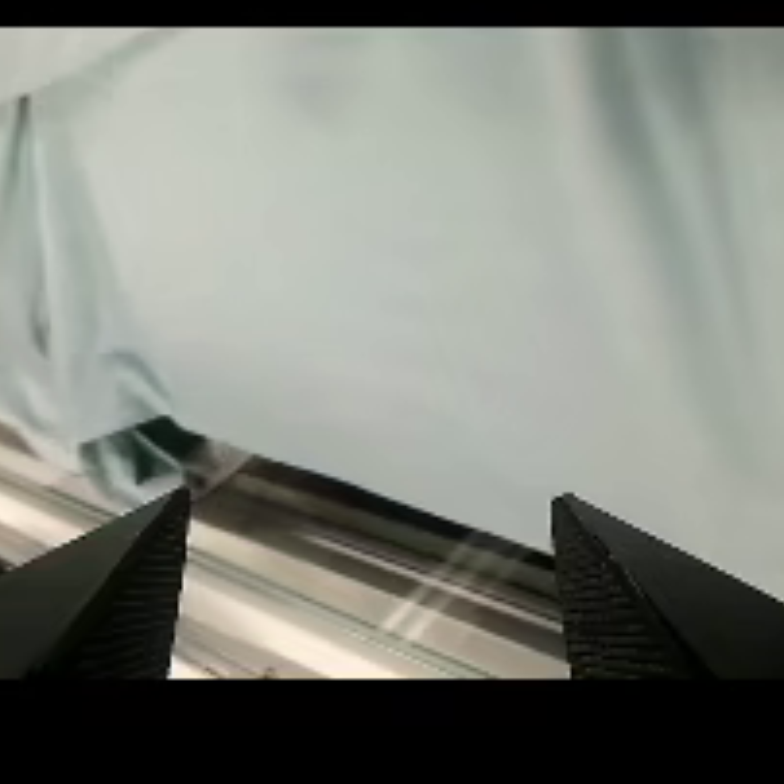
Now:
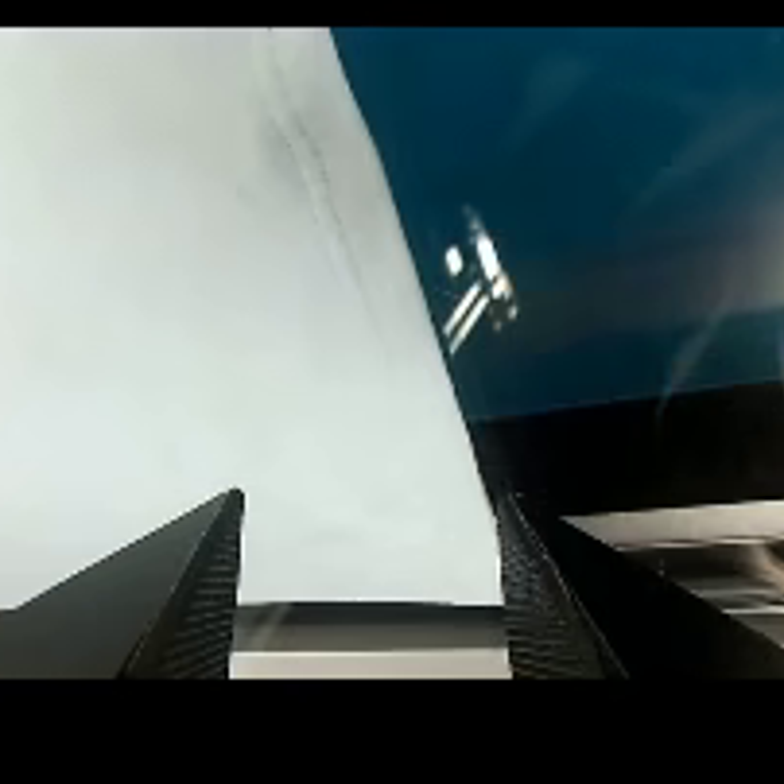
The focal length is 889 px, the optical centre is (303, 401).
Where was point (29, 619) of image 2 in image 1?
on the gripper
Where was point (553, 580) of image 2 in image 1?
on the gripper
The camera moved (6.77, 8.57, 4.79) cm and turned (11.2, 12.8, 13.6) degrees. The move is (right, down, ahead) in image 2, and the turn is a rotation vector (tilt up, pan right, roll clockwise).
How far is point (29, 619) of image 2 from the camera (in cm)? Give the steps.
Same point in image 1: it moves with the camera, so can't triangulate
Depth by eye: about 11.7 cm
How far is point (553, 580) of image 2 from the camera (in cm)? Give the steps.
Same point in image 1: it moves with the camera, so can't triangulate
Depth by eye: about 14.1 cm
